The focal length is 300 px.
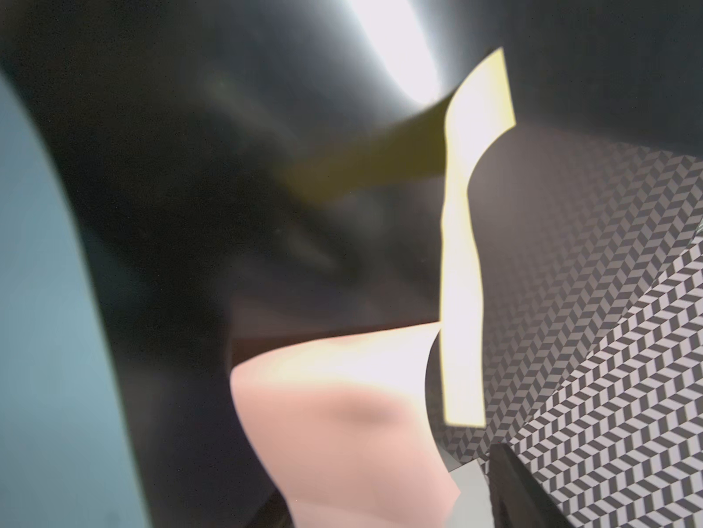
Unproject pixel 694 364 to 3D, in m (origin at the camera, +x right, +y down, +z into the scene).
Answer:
(0.673, 0.183, 0.498)

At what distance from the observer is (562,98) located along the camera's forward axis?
0.105 meters

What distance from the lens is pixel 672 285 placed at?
55.6 centimetres

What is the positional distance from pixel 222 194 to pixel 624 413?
0.825 metres

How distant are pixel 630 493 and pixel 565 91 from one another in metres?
0.781

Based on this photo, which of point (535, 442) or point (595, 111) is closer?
point (595, 111)

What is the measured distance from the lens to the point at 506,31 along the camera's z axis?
8.5 cm

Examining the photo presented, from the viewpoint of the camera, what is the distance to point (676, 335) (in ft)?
1.733

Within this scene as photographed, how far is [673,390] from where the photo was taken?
0.506 metres

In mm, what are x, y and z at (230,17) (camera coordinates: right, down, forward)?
(-24, -47, 65)

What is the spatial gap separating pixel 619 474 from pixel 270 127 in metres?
0.837

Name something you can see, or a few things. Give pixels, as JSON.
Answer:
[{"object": "yellow note", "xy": [460, 274]}, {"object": "pink note", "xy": [337, 412]}]

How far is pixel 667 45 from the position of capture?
0.114 meters

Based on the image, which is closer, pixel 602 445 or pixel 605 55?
pixel 605 55

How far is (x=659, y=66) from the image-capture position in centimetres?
11.8

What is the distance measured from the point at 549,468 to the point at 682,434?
25.6 cm

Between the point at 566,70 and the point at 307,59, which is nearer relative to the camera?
the point at 307,59

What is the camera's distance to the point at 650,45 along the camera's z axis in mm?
110
